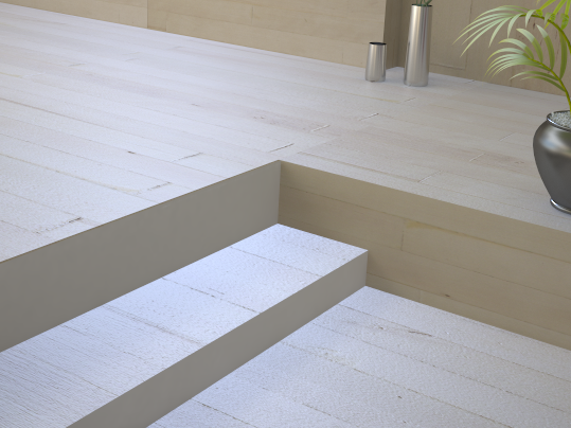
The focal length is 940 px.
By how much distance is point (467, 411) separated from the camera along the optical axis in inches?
71.9

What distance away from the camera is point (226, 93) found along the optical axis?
306cm

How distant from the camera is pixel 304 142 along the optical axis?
2.56 m

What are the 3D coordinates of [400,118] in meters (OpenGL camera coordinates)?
(0.36, 0.29, -2.87)

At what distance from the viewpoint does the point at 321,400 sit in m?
1.84

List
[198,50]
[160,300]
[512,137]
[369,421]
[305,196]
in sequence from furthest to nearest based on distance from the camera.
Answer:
[198,50] → [512,137] → [305,196] → [160,300] → [369,421]

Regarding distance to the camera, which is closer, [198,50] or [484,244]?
[484,244]

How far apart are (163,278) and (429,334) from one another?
1.97 ft

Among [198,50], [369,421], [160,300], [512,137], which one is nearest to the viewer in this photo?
[369,421]

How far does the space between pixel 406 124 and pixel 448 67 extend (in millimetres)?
825

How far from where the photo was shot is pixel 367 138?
2629 mm

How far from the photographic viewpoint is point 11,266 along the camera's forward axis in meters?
1.74

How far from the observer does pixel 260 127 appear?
2.68m

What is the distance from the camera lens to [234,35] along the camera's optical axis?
154 inches

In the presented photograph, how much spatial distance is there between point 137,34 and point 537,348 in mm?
2529

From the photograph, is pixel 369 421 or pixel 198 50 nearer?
pixel 369 421

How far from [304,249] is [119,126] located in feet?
2.24

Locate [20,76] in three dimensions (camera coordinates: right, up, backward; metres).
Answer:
(-0.88, 0.46, -3.14)

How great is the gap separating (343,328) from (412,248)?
0.27 metres

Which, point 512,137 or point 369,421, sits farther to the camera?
point 512,137

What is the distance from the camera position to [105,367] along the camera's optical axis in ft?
5.72

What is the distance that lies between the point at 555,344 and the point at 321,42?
191cm

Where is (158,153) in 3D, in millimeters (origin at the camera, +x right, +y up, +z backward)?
(-322, 156, -2400)
